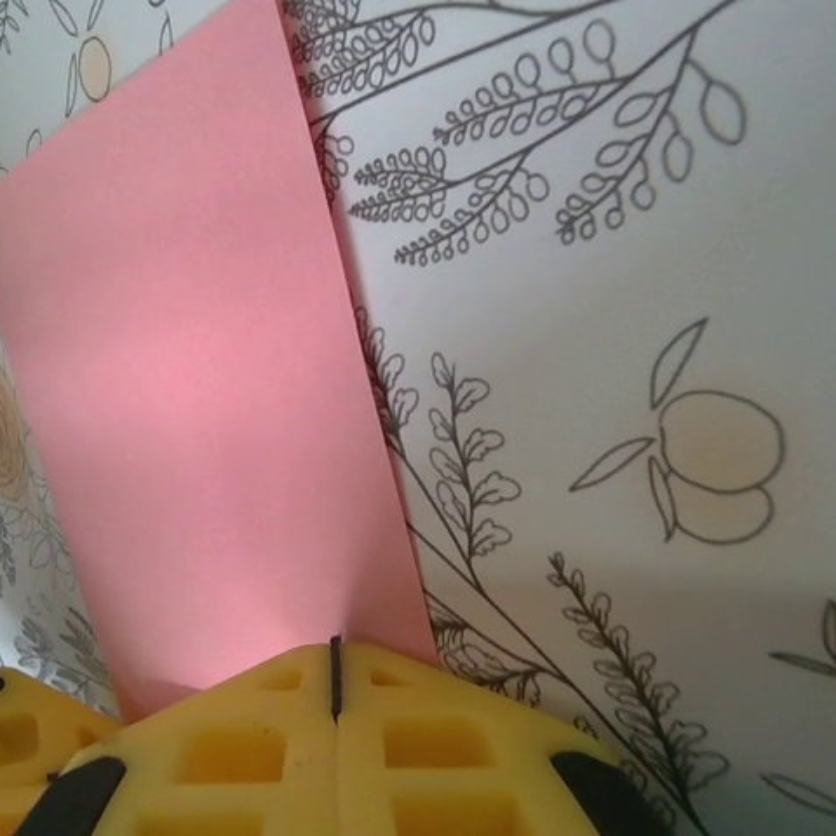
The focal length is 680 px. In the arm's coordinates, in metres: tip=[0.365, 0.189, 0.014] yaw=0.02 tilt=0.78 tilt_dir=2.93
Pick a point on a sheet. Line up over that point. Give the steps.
Sheet: at (183, 418)
Where the gripper would land: (349, 667)
Gap right in the picture ≈ -0.032 m
Gap up in the picture ≈ 0.031 m
Picture right, in the arm's axes = (cos(yaw), sin(yaw)) = (cos(0.02), sin(0.02)) = (1.000, 0.020)
Picture up, in the arm's axes = (-sin(yaw), cos(yaw)) = (-0.020, 1.000)
Move = gap right × picture right + gap up × picture up = -0.032 × (1.000, 0.020) + 0.031 × (-0.020, 1.000) = (-0.033, 0.030) m
Target = tip + move = (0.365, 0.189) + (-0.033, 0.030) = (0.332, 0.219) m
Length of the move = √((-0.033)² + 0.030²) = 0.045 m
Already lined up (within 0.02 m)? 0.045 ≥ 0.02, so no
